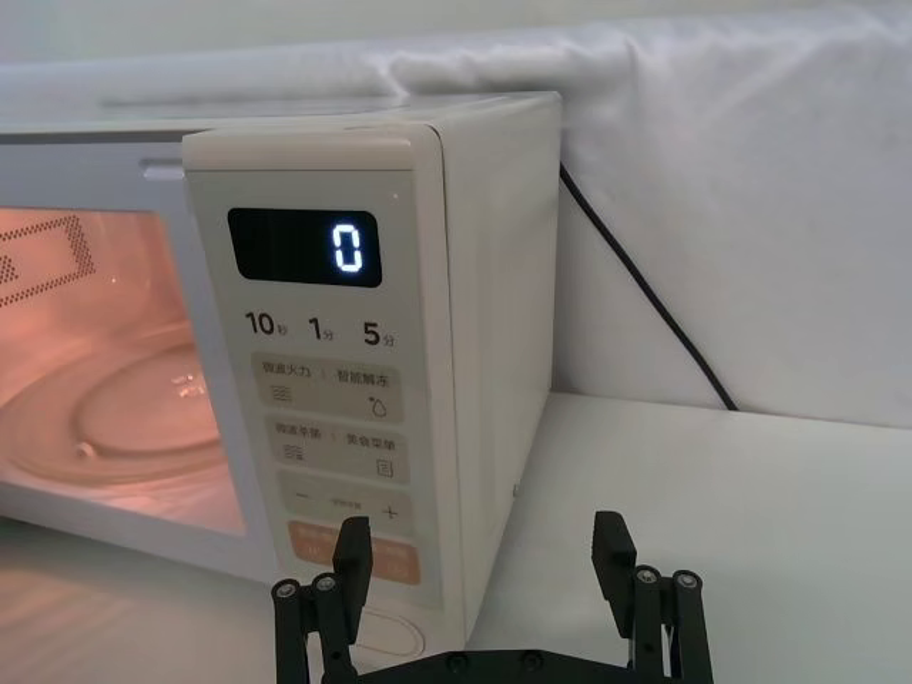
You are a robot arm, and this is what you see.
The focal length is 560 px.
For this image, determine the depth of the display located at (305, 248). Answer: 0.173 meters
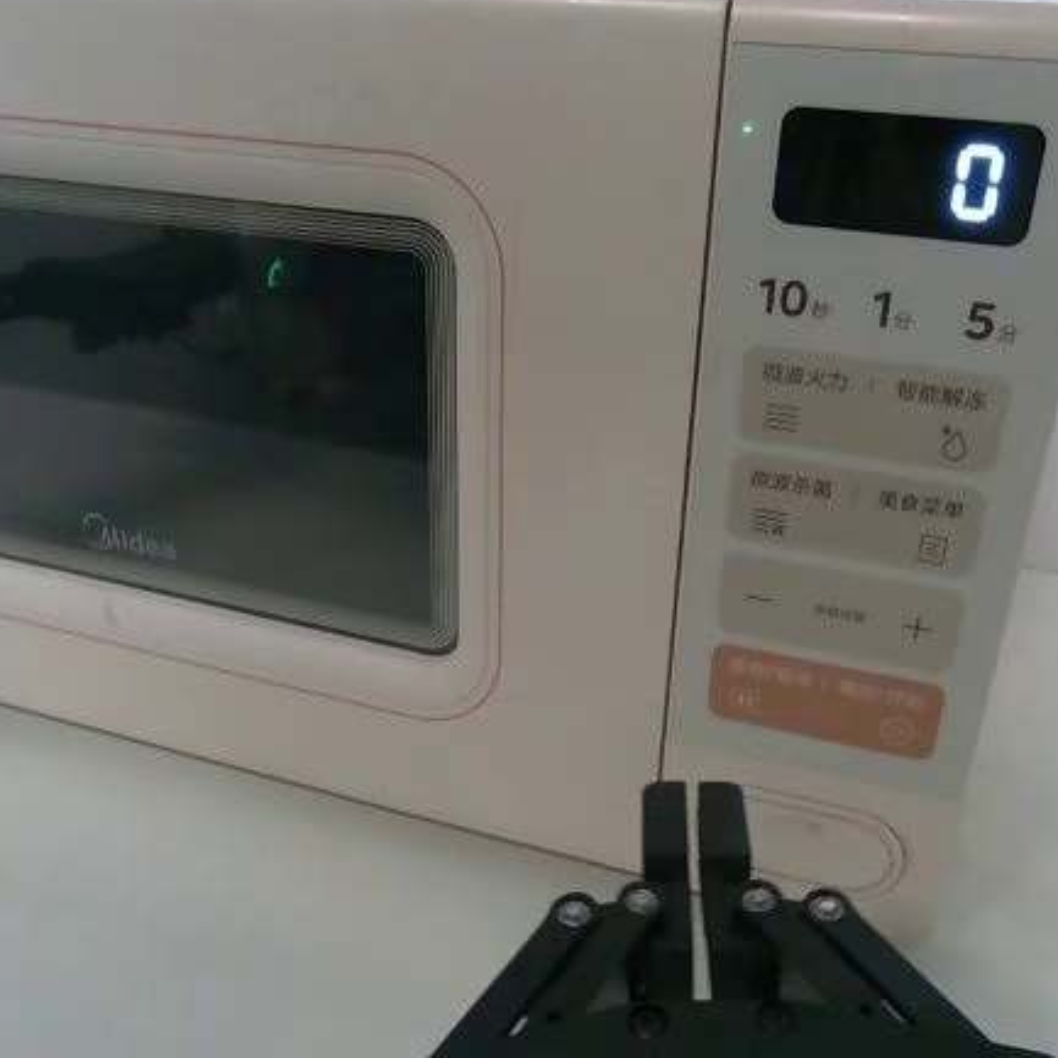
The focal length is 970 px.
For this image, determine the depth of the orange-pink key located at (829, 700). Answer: 0.242 meters
